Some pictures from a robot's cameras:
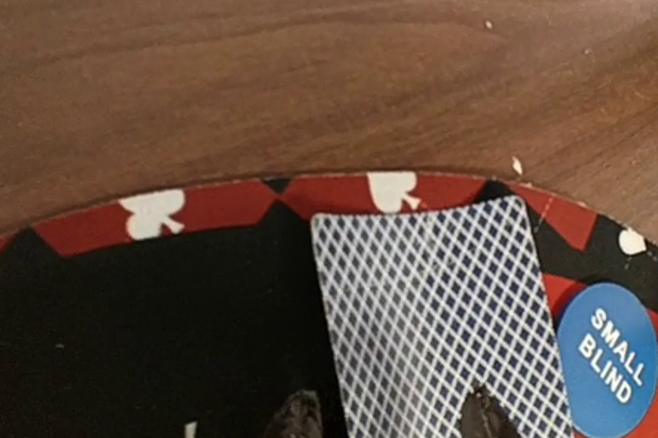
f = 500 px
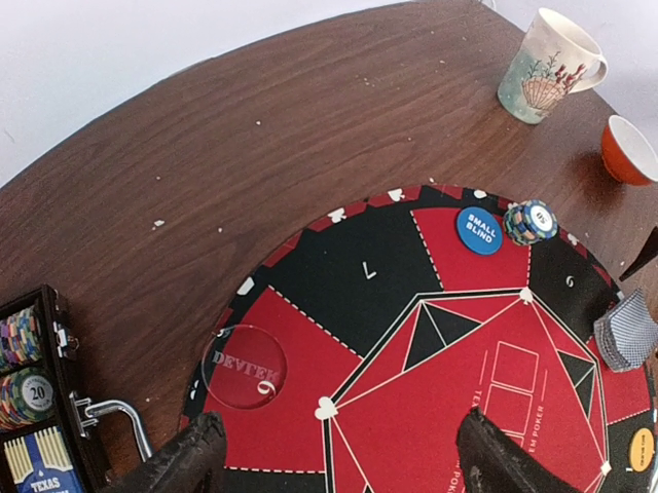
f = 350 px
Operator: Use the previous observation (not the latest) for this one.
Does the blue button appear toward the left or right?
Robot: Right
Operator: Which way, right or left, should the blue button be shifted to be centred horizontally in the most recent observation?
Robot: Left
